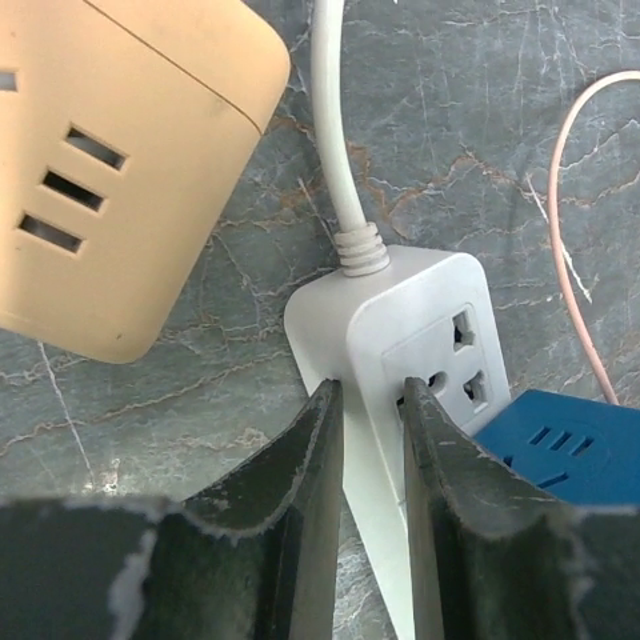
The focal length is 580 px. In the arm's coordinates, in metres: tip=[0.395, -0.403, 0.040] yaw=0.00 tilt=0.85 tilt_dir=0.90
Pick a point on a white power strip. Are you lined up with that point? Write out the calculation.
White power strip: at (384, 327)
Where the gripper would land if it went straight down: (372, 393)
Gap right in the image ≈ 0.001 m
Gap up in the image ≈ 0.019 m
Image right, in the arm's axes = (cos(yaw), sin(yaw)) = (cos(0.00), sin(0.00)) = (1.000, 0.000)
Image up, in the arm's axes = (-sin(yaw), cos(yaw)) = (0.000, 1.000)
Move = gap right × image right + gap up × image up = 0.001 × (1.000, 0.000) + 0.019 × (0.000, 1.000) = (0.001, 0.019) m
Target = tip + move = (0.395, -0.403) + (0.001, 0.019) = (0.396, -0.384) m
Distance to move = √(0.001² + 0.019²) = 0.019 m
Lined up (within 0.02 m)? 0.019 < 0.02, so yes
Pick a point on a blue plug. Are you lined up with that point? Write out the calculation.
Blue plug: at (604, 454)
Where the gripper would land if it went straight down: (372, 393)
Gap right in the image ≈ 0.042 m
Gap up in the image ≈ -0.013 m
Image right, in the arm's axes = (cos(yaw), sin(yaw)) = (cos(0.00), sin(0.00)) = (1.000, 0.000)
Image up, in the arm's axes = (-sin(yaw), cos(yaw)) = (0.000, 1.000)
Move = gap right × image right + gap up × image up = 0.042 × (1.000, 0.000) + (-0.013) × (0.000, 1.000) = (0.042, -0.013) m
Target = tip + move = (0.395, -0.403) + (0.042, -0.013) = (0.437, -0.416) m
Distance to move = √(0.042² + (-0.013)²) = 0.044 m
Lined up (within 0.02 m)? 0.044 ≥ 0.02, so no
